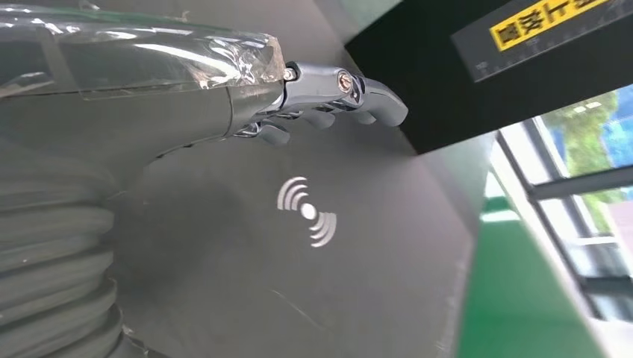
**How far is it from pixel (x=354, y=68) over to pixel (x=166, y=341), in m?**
0.297 meters

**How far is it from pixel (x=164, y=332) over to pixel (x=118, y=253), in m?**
0.045 meters

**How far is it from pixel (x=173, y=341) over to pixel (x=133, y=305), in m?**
0.027 meters

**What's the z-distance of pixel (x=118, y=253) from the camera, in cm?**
15.5 centimeters

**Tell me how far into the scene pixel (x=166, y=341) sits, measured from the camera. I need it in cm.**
15.8 centimeters

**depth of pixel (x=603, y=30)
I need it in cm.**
23.0 centimeters

